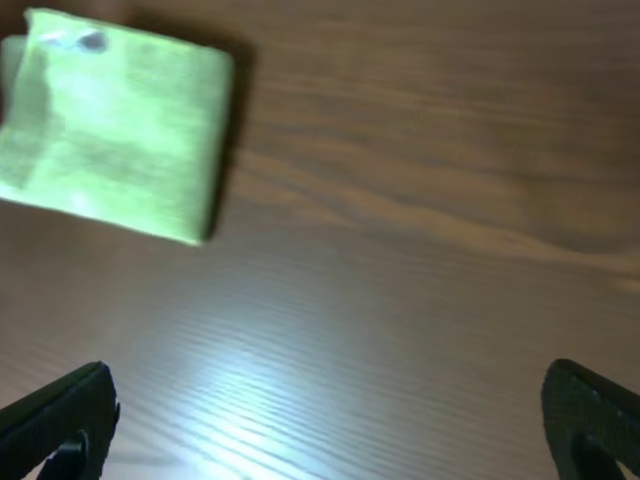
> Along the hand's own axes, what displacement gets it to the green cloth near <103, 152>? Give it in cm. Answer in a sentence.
The move that takes the tool tip to the green cloth near <103, 152>, in its own frame, is 13.9 cm to the left, 0.2 cm up and 20.1 cm forward.
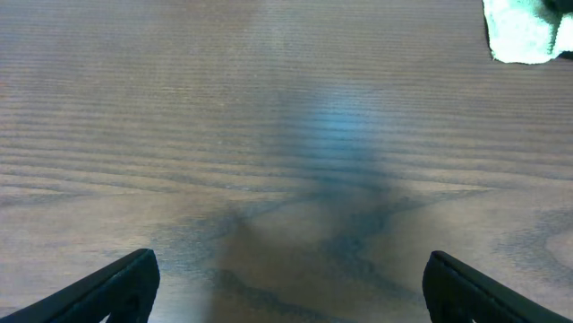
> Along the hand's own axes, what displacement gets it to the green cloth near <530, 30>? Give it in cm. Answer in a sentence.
The move that takes the tool tip to the green cloth, in its own frame, is 20.6 cm to the right, 6.5 cm up and 19.9 cm forward.
